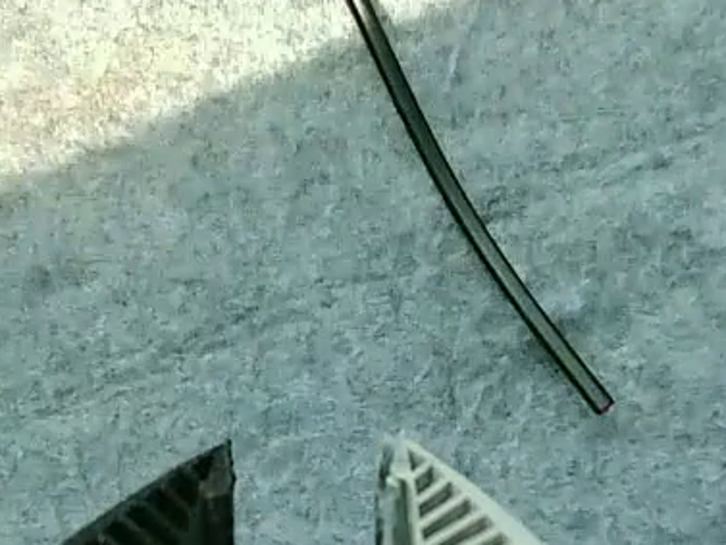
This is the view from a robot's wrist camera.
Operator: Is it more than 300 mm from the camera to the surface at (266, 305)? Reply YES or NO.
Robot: NO.
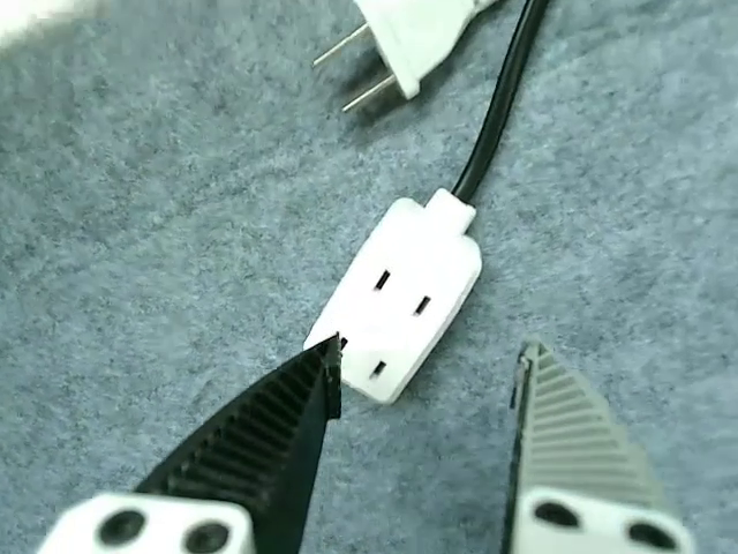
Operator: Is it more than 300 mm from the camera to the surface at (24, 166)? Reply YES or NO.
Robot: NO.
